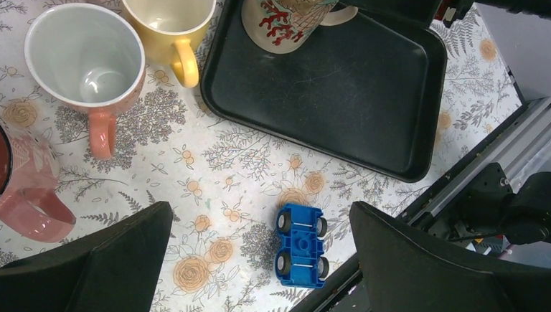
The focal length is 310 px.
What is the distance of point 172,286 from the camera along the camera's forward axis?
0.332 m

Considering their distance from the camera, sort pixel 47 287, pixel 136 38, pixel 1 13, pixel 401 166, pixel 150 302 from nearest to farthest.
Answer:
pixel 47 287
pixel 150 302
pixel 136 38
pixel 1 13
pixel 401 166

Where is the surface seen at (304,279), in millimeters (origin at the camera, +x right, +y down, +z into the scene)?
(33, 142, 352)

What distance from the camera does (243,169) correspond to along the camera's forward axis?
37.5 cm

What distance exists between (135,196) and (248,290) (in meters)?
0.171

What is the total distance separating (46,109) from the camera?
30.5cm

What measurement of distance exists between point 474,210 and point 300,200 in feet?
0.911

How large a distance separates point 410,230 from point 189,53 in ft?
0.771

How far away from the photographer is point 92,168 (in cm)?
31.5

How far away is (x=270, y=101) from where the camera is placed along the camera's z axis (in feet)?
1.296

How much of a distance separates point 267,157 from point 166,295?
19.6 cm

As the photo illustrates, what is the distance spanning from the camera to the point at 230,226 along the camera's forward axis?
0.363m

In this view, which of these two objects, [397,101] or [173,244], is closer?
[173,244]

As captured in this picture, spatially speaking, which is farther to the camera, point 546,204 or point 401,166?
point 401,166

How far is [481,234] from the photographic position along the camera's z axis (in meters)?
0.471

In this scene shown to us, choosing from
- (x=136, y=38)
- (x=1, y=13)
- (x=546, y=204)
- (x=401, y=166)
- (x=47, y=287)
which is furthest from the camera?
(x=401, y=166)

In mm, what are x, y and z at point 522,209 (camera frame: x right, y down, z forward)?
(311, 67, 391)

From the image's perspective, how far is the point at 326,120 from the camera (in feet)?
1.390

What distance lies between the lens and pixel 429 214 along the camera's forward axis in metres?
0.475

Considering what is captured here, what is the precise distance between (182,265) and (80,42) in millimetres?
243

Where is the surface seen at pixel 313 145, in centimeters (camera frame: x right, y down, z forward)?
(4.7, -1.3, 38.9)

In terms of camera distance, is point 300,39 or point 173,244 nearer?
point 173,244

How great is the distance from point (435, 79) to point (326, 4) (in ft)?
0.860
